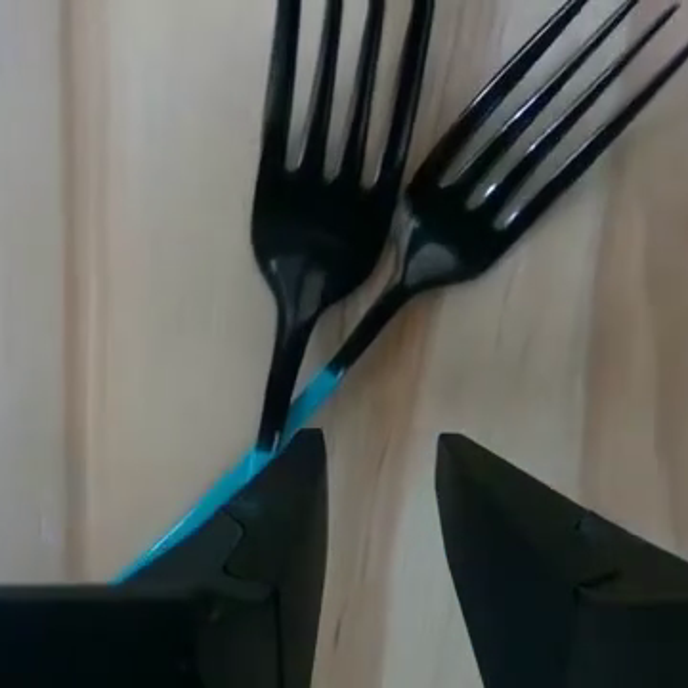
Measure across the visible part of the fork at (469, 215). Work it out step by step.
True span ≈ 2.2 cm
Opposite edges: (419, 168), (508, 251)
Span in pixels = √((508 − 419)² + (251 − 168)²) = 122 px
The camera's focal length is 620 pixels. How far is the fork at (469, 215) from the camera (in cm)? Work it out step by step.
Distance from the camera = focal length × true span / span in pixels = 620 × 2.2 / 122 = 11.2 cm
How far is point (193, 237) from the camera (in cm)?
11.9
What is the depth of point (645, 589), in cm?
5.7
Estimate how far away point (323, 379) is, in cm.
12.0
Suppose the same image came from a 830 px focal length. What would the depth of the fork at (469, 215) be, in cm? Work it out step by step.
Distance from the camera = focal length × true span / span in pixels = 830 × 2.2 / 122 = 15.0 cm
